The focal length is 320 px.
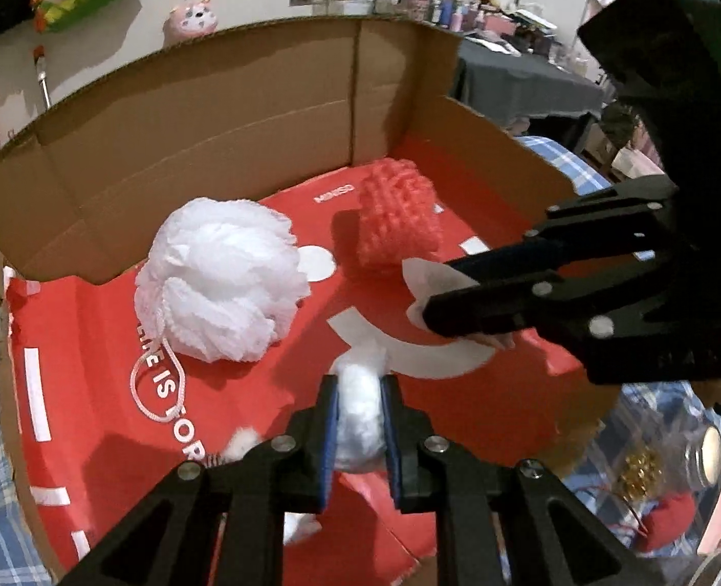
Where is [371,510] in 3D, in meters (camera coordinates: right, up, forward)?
(0.005, -0.104, 0.125)

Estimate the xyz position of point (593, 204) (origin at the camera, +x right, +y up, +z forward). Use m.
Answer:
(0.108, 0.042, 0.112)

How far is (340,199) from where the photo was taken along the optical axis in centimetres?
24.2

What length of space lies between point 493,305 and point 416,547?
0.116 metres

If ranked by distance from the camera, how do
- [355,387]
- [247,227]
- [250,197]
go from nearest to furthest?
[355,387] → [247,227] → [250,197]

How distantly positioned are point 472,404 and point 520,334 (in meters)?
0.063

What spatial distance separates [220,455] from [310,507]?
3.33 inches

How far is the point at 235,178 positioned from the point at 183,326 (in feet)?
0.414

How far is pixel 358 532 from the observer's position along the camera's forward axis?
0.386 ft

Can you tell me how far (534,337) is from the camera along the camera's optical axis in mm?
188

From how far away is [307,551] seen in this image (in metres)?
0.110

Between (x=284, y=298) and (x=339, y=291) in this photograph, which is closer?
(x=284, y=298)

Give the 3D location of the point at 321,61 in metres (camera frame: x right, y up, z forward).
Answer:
(-0.026, 0.157, 0.169)

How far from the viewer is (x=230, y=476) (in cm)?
6.6

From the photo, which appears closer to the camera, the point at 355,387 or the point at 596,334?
the point at 596,334

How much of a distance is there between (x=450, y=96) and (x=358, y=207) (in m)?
0.125

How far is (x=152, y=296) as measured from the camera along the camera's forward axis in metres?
0.134

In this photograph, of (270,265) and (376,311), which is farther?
(376,311)

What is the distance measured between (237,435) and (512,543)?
12.5 centimetres

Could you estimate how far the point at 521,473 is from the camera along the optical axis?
2.44 inches

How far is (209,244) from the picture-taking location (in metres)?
0.121

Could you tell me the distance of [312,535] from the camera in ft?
0.378

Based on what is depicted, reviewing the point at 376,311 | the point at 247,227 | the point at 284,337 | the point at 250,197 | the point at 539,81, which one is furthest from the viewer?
the point at 539,81
